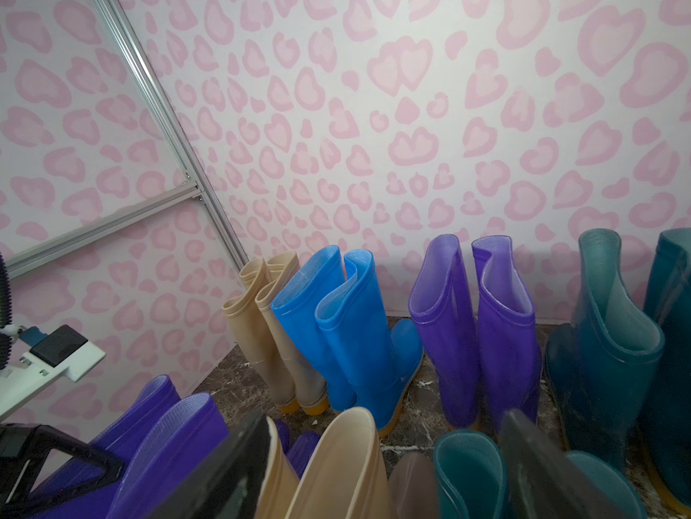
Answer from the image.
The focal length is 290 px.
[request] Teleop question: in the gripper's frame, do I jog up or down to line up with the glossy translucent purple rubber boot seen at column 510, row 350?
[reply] down
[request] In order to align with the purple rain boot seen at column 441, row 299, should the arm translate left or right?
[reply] right
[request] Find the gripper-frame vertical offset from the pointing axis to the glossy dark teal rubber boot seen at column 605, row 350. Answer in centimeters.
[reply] down: 8.0 centimeters
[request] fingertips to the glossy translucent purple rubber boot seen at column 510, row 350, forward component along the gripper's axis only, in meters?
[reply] 0.187 meters
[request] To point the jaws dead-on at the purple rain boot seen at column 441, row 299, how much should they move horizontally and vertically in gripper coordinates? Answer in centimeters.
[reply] right: 6.4 centimeters and down: 9.3 centimeters
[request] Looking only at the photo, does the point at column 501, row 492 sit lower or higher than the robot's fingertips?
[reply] lower
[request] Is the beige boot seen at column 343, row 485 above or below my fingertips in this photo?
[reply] below
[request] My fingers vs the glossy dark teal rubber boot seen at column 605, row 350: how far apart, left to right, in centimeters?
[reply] right: 18.3 centimeters
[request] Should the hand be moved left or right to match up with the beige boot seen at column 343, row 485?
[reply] left
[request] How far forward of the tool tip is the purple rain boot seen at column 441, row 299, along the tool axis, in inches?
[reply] 8.3 inches
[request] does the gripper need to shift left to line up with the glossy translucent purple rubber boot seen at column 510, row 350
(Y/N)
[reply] N
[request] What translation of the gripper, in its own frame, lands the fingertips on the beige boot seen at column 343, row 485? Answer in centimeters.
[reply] left: 3.0 centimeters, down: 15.4 centimeters and forward: 6.4 centimeters
